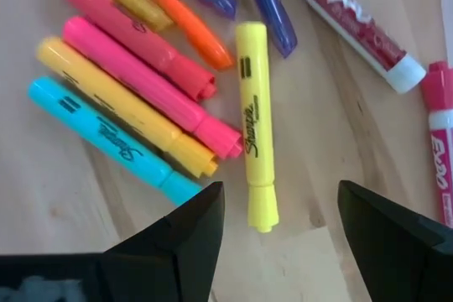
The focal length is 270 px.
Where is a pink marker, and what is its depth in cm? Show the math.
Location: (84, 37)
Edges: (65, 24), (240, 152)
Size in pixels = sqrt((240 - 65)^2 + (152 - 24)^2) = 217 px
Actual size: about 12.3 cm
Depth = focal length * actual size / size in pixels = 270 * 12.3 / 217 = 15.3 cm
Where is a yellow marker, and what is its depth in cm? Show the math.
Location: (58, 55)
Edges: (41, 43), (213, 171)
Size in pixels = sqrt((213 - 41)^2 + (171 - 43)^2) = 214 px
Actual size: about 12.1 cm
Depth = focal length * actual size / size in pixels = 270 * 12.1 / 214 = 15.3 cm
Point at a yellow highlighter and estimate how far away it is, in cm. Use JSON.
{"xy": [155, 21], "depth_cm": 16.1}
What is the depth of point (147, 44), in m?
0.154
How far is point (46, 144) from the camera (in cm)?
17.3
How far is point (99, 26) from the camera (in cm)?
15.8
